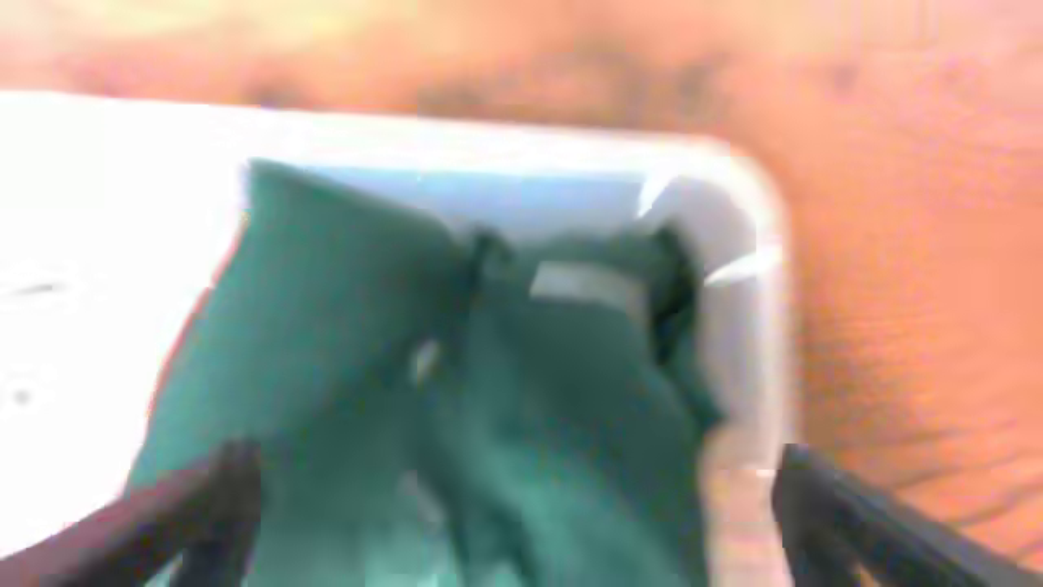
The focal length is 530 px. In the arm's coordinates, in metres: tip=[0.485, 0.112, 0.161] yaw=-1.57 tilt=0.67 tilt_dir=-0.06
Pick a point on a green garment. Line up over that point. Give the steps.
Green garment: pixel (488, 375)
Spot straight below the gripper: (508, 464)
Gap right in the picture ~ -0.006 m
Gap up in the picture ~ 0.025 m
Picture right, in the arm's axes = (cos(yaw), sin(yaw)) = (cos(-1.57), sin(-1.57)) = (0.001, -1.000)
Picture up, in the arm's axes = (-sin(yaw), cos(yaw)) = (1.000, 0.001)
Move = gap right * picture right + gap up * picture up = -0.006 * (0.001, -1.000) + 0.025 * (1.000, 0.001) = (0.025, 0.006) m
Goal = tip + move = (0.485, 0.112) + (0.025, 0.006) = (0.510, 0.118) m
Length of the move = sqrt(0.025**2 + 0.006**2) = 0.026 m
Already lined up (within 0.02 m)? 0.026 >= 0.02, so no
